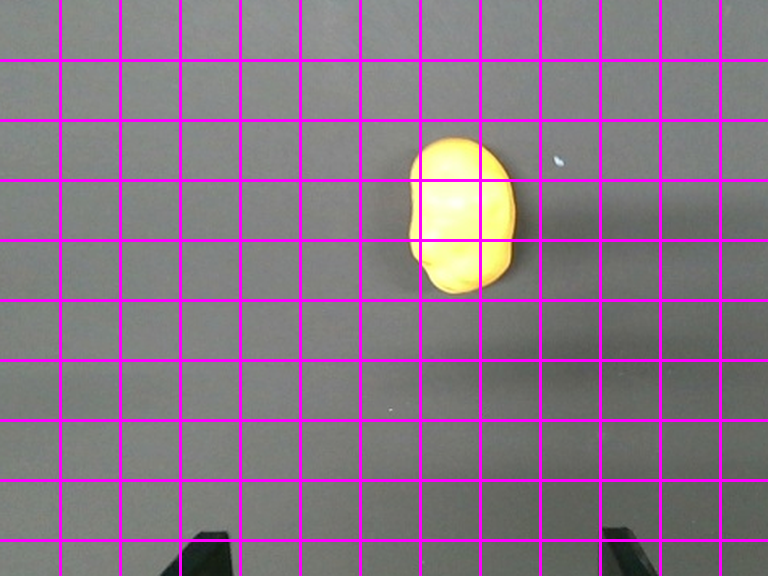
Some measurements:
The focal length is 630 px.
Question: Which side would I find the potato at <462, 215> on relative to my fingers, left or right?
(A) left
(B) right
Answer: B

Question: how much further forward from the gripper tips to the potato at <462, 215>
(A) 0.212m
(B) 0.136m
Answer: A

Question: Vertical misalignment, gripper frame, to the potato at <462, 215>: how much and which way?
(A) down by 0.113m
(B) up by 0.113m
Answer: B

